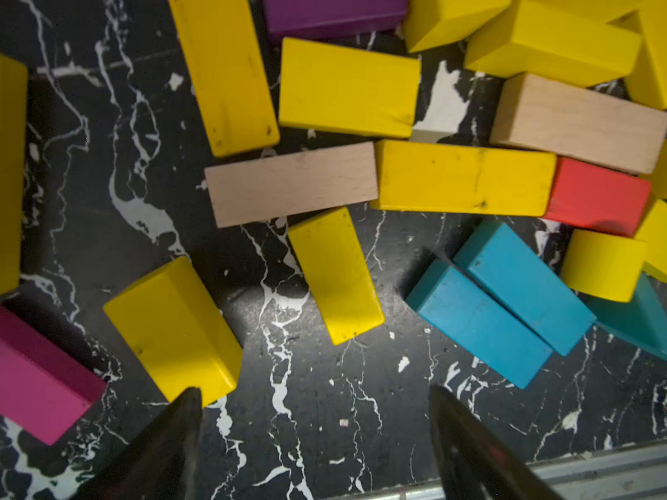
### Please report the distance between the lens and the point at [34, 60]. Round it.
Roughly 10 cm from the viewpoint.

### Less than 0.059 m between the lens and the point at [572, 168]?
no

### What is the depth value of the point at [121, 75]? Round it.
The point at [121, 75] sits about 11 cm away.

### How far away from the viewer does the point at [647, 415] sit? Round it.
Approximately 22 cm.

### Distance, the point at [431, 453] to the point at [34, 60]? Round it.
Just about 28 cm.

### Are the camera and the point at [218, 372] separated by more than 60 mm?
yes

